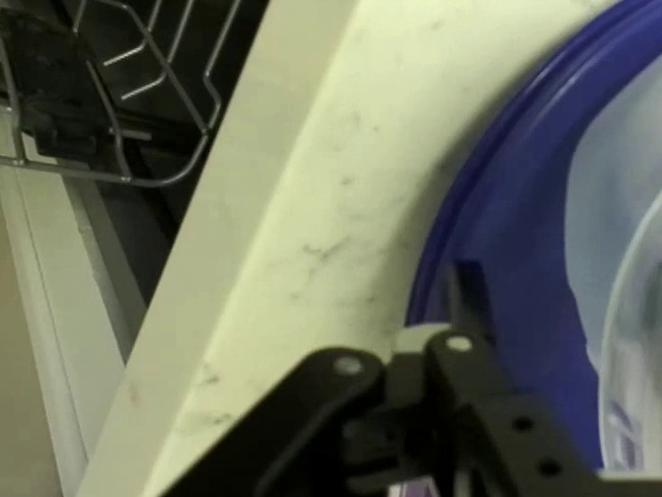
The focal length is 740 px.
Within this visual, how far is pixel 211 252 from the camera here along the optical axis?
0.648 ft

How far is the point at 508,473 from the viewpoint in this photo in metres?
0.09

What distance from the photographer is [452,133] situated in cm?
18.0

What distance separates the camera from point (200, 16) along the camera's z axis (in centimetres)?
43.7

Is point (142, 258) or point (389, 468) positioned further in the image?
point (142, 258)

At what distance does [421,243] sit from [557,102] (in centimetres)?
5.2

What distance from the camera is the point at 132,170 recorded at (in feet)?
1.33

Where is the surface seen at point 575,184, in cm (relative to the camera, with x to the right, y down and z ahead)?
(6.1, -1.6, 18.0)

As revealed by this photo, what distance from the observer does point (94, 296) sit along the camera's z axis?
1.249 feet

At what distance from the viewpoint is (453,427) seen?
10.6cm

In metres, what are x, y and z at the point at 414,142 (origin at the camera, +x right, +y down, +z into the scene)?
(0.020, -0.025, 0.177)

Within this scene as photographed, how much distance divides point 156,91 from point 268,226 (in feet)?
1.00

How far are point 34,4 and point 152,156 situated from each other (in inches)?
6.59

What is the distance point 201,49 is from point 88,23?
129 millimetres

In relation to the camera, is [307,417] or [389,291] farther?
[389,291]

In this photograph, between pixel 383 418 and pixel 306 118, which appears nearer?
pixel 383 418

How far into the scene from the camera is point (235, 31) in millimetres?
398

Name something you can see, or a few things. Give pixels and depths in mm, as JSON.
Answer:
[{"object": "white counter", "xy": [365, 130], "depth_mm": 172}]
